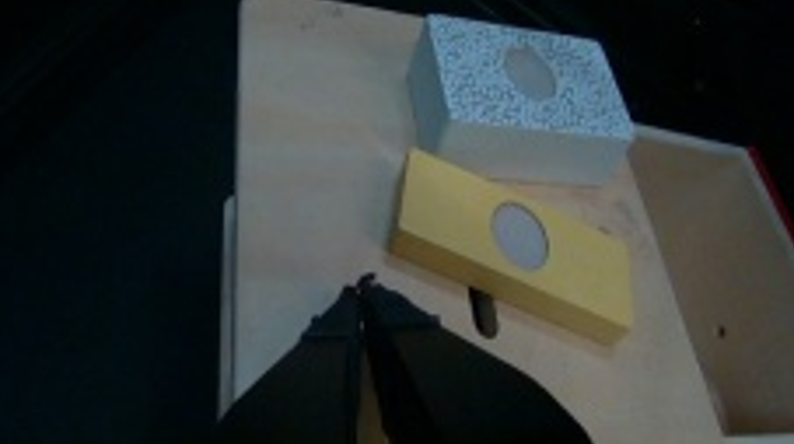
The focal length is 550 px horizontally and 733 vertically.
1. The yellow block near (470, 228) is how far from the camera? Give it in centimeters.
15.6 cm
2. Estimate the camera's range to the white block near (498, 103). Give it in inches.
6.5 in
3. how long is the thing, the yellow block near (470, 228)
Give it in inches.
2.8 in
